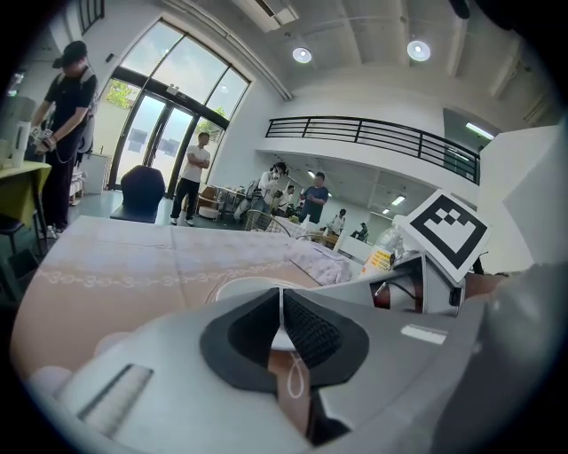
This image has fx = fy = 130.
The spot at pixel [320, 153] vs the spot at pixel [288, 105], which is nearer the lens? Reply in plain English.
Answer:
Of the spot at pixel [320, 153] and the spot at pixel [288, 105], the shallower in depth is the spot at pixel [320, 153].
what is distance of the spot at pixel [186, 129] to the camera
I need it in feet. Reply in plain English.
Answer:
From the look of it, the spot at pixel [186, 129] is 8.2 ft from the camera.
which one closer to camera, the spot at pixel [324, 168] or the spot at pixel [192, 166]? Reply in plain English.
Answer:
The nearer to the camera, of the spot at pixel [324, 168] and the spot at pixel [192, 166], is the spot at pixel [192, 166].
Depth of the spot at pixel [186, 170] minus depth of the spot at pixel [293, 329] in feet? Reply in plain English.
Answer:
The spot at pixel [186, 170] is farther from the camera than the spot at pixel [293, 329] by 5.4 ft.
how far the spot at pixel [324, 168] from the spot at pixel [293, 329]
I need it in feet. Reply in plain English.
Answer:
The real-world distance between the spot at pixel [324, 168] and the spot at pixel [293, 329] is approximately 15.4 ft.
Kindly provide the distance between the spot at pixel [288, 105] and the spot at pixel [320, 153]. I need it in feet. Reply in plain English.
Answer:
distance from the spot at pixel [288, 105] to the spot at pixel [320, 153] is roughly 8.7 ft
